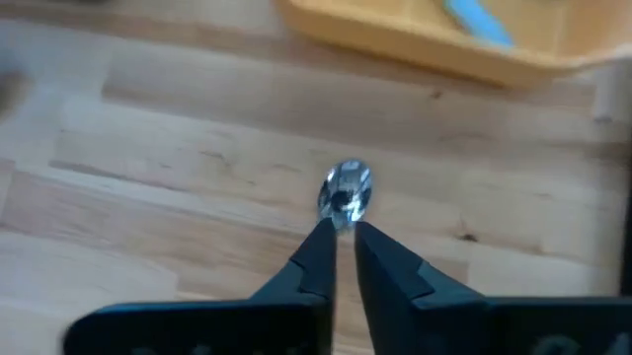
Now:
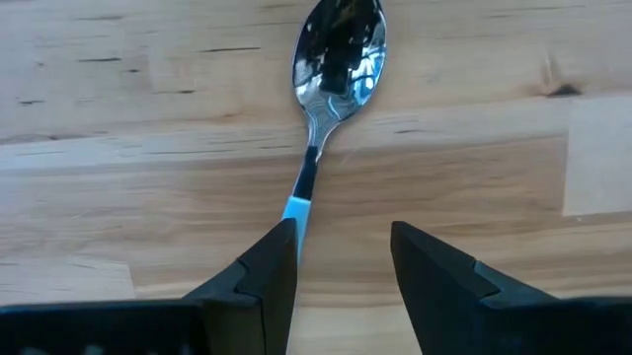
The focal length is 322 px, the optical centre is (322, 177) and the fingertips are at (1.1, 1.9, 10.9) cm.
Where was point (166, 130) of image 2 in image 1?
[233, 200]
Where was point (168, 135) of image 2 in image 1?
[233, 203]
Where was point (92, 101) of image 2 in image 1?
[198, 174]
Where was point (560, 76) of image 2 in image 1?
[466, 228]
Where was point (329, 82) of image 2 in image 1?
[334, 206]
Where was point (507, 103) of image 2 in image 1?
[435, 235]
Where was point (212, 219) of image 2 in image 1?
[242, 260]
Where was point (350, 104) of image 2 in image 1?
[345, 220]
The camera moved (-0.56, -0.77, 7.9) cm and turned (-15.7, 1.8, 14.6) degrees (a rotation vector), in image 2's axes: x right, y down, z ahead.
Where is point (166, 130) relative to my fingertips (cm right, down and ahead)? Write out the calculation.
Same point in image 1: (233, 200)
Lens distortion: small
With the camera's turn undone = (233, 200) rotated by (15.7, -1.8, -14.6) degrees = (219, 135)
Parallax in x = 219 - 166 = 53 px
Pixels from centre = 219 - 322 = -103 px
Depth = (focal length · move right - pixels from centre · move ahead) / parallax = (322 · (-0.56) - (-103) · 7.9) / 53 = (-180.32 - (-813.7)) / 53 = 633.38 / 53 = 12.0 cm
Right of the camera = (x - centre x) · depth / focal length = (166 - 322) · 12.0 / 322 = -5.8 cm
Down from the camera = (y - centre y) · depth / focal length = (130 - 177) · 12.0 / 322 = -1.8 cm
From the fingertips = (right, down, depth) - fingertips = (-5.8, -1.8, 12.0) - (1.1, 1.9, 10.9) = (-6.9, -3.7, 1.1) cm
Between the fingers? no
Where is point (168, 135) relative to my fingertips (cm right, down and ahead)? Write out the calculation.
Same point in image 1: (233, 203)
Lens distortion: small
With the camera's turn undone = (233, 203) rotated by (15.7, -1.8, -14.6) degrees = (220, 138)
Parallax in x = 220 - 168 = 52 px
Pixels from centre = 220 - 322 = -102 px
Depth = (focal length · move right - pixels from centre · move ahead) / parallax = (322 · (-0.56) - (-102) · 7.9) / 52 = (-180.32 - (-805.8)) / 52 = 625.48 / 52 = 12.0 cm
Right of the camera = (x - centre x) · depth / focal length = (168 - 322) · 12.0 / 322 = -5.7 cm
Down from the camera = (y - centre y) · depth / focal length = (135 - 177) · 12.0 / 322 = -1.6 cm
From the fingertips = (right, down, depth) - fingertips = (-5.7, -1.6, 12.0) - (1.1, 1.9, 10.9) = (-6.8, -3.5, 1.1) cm
Between the fingers? no
